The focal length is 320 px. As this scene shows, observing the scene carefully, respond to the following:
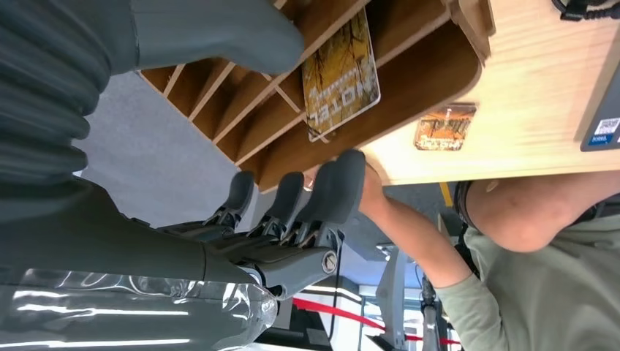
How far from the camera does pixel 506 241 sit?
49.2 cm

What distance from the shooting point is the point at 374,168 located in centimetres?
44.8

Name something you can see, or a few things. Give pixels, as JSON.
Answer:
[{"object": "yellow-brown card", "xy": [340, 73]}]

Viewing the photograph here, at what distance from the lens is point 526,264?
2.329ft

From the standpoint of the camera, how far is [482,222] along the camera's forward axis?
53.2 cm

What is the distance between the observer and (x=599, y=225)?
27.22 inches

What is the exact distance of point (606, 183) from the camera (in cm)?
42.9

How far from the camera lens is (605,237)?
0.682 meters
